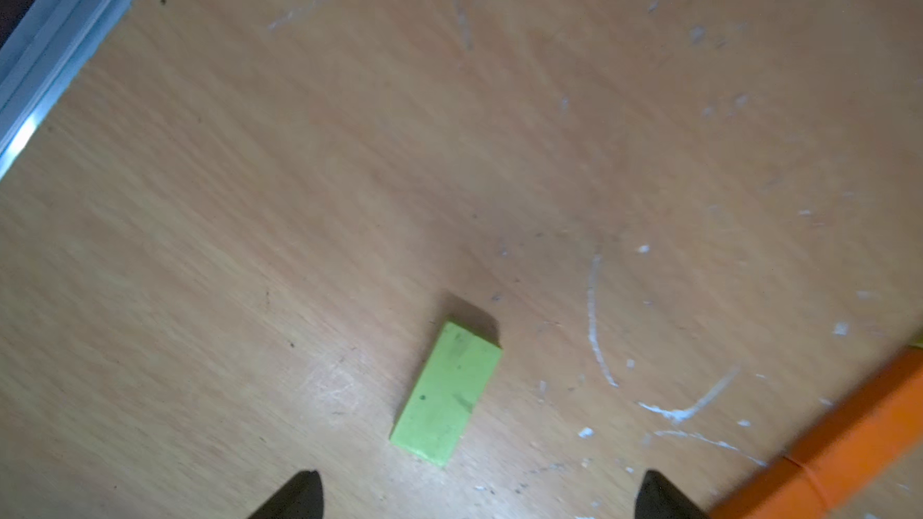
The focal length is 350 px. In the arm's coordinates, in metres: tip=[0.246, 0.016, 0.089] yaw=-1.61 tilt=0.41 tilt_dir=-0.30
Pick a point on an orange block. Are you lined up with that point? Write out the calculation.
Orange block: pixel (776, 507)
Spot straight below the gripper: (452, 392)
Error right in the image ≈ 0.171 m
Error up in the image ≈ -0.063 m
Image right, in the arm's axes = (cos(yaw), sin(yaw)) = (cos(-1.61), sin(-1.61)) = (-0.039, -0.999)
Image up, in the arm's axes = (-sin(yaw), cos(yaw)) = (0.999, -0.039)
Move = error right × image right + error up × image up = 0.171 × (-0.039, -0.999) + (-0.063) × (0.999, -0.039) = (-0.070, -0.168) m
Target = tip + move = (0.246, 0.016) + (-0.070, -0.168) = (0.176, -0.152) m
Length of the move = √((-0.070)² + (-0.168)²) = 0.182 m
Lined up (within 0.02 m)? 0.182 ≥ 0.02, so no
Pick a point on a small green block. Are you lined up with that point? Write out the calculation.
Small green block: pixel (464, 357)
Spot straight below the gripper: (452, 392)
Error right in the image ≈ 0.005 m
Error up in the image ≈ 0.016 m
Image right, in the arm's axes = (cos(yaw), sin(yaw)) = (cos(-1.61), sin(-1.61)) = (-0.039, -0.999)
Image up, in the arm's axes = (-sin(yaw), cos(yaw)) = (0.999, -0.039)
Move = error right × image right + error up × image up = 0.005 × (-0.039, -0.999) + 0.016 × (0.999, -0.039) = (0.016, -0.006) m
Target = tip + move = (0.246, 0.016) + (0.016, -0.006) = (0.262, 0.010) m
Length of the move = √(0.016² + (-0.006)²) = 0.017 m
Lined up (within 0.02 m)? 0.017 < 0.02, so yes
